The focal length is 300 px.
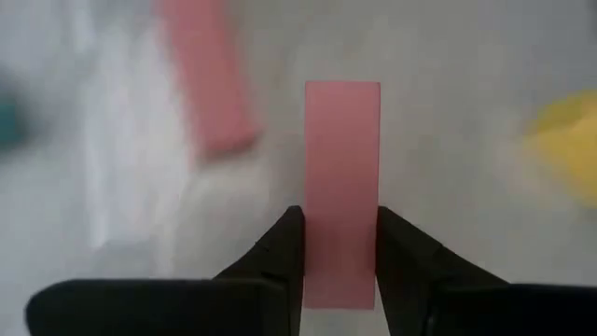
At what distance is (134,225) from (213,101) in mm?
57

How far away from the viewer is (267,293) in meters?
0.049

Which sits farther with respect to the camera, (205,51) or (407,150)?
(407,150)

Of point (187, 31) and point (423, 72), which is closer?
point (187, 31)

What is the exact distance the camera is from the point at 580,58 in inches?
8.26

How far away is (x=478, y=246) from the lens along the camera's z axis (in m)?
0.161

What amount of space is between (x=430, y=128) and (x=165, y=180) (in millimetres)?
135

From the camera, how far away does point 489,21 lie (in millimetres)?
191

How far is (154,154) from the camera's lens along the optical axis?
0.405 ft

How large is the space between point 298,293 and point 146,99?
10.0cm

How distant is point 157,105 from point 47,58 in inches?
1.73

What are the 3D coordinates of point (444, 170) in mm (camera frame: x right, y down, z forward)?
(77, -1, 162)

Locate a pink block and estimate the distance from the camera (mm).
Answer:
(341, 187), 92 mm

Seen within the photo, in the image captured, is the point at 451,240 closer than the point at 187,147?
No

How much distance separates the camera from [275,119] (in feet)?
0.460

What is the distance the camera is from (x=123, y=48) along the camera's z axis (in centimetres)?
12.7

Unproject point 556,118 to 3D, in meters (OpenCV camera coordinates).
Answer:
(0.143, -0.030, 0.167)

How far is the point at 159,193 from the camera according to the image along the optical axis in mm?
122
